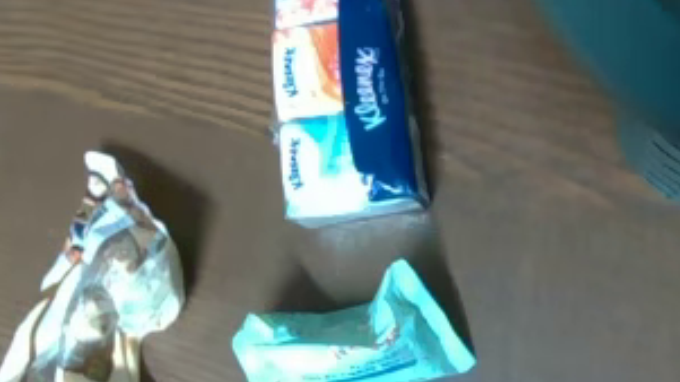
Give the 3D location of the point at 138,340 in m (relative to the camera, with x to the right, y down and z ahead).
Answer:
(-0.127, 0.094, 0.455)

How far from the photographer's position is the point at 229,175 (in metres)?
0.469

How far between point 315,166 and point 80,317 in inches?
6.66

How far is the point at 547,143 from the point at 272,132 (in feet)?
0.549

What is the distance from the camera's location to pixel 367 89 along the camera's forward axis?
39.3 centimetres

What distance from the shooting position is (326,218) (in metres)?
0.407

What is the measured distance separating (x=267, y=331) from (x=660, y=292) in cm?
21.0

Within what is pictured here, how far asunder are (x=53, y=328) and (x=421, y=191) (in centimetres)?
24.3

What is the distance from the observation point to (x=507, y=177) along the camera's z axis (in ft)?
1.403

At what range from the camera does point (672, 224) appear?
1.320 feet

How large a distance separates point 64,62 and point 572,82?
343 millimetres

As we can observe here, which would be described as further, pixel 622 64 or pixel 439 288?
pixel 439 288

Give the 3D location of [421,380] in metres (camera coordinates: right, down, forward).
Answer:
(0.046, 0.108, 0.417)

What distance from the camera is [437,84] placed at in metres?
0.447

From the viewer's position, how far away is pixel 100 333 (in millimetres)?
431

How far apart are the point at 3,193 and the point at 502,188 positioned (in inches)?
13.46

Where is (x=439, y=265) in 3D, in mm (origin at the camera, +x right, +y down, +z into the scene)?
(57, 43, 427)

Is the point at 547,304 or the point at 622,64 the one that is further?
the point at 547,304

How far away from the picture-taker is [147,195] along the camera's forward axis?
481 millimetres

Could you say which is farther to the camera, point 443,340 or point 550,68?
point 550,68

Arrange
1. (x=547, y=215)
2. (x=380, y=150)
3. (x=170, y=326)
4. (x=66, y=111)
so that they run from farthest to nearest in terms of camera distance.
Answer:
(x=66, y=111) > (x=170, y=326) > (x=547, y=215) > (x=380, y=150)

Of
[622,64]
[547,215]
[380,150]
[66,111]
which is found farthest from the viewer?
[66,111]

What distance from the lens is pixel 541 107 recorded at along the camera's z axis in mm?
430
